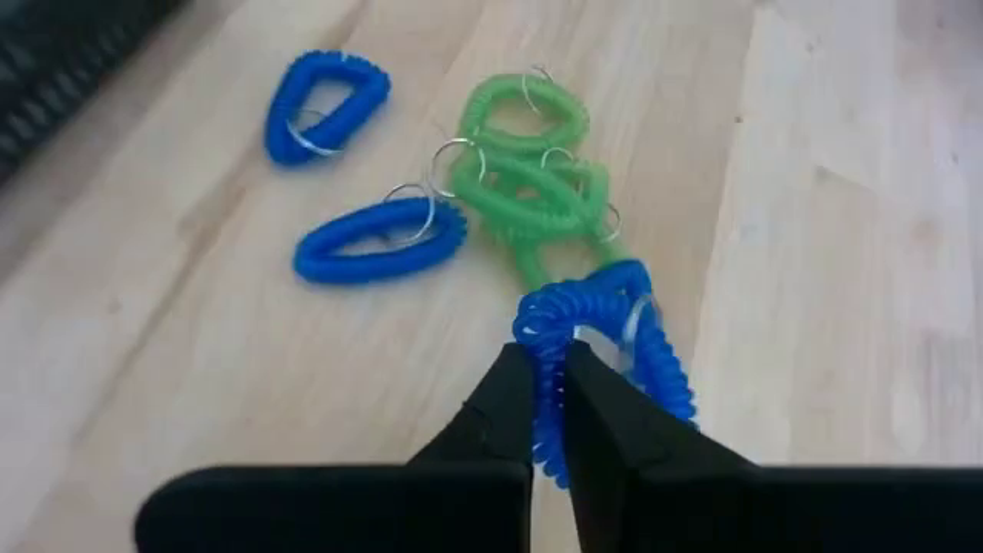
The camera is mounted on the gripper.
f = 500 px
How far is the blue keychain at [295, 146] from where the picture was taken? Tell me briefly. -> Along the camera's viewing axis, the blue keychain at [295, 146] is 188 mm out.
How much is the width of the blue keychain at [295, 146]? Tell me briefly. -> The blue keychain at [295, 146] is approximately 36 mm in width.
